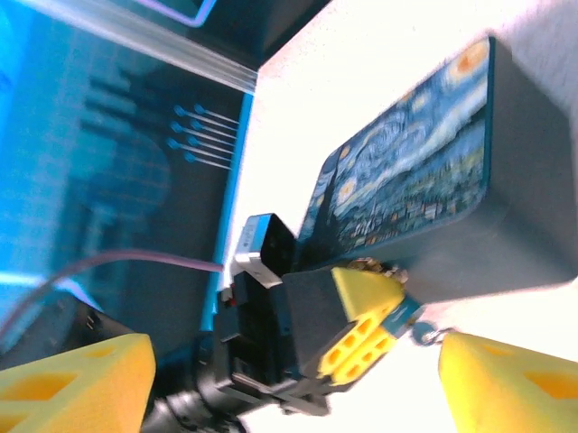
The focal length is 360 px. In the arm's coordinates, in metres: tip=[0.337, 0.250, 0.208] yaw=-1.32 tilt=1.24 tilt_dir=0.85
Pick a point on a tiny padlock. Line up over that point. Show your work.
Tiny padlock: pixel (405, 312)
Spot straight below the gripper: right of the image
Gap right in the image ~ -0.054 m
Gap up in the image ~ 0.028 m
Image right, in the arm's axes = (cos(yaw), sin(yaw)) = (cos(-1.32), sin(-1.32)) = (0.248, -0.969)
Image up, in the arm's axes = (-sin(yaw), cos(yaw)) = (0.969, 0.248)
Move = gap right * image right + gap up * image up = -0.054 * (0.248, -0.969) + 0.028 * (0.969, 0.248) = (0.014, 0.059) m
New position = tip + move = (0.337, 0.250) + (0.014, 0.059) = (0.351, 0.309) m
Distance to move = sqrt(0.014**2 + 0.059**2) = 0.061 m
Lined up before moving (within 0.02 m)? 0.061 >= 0.02, so no
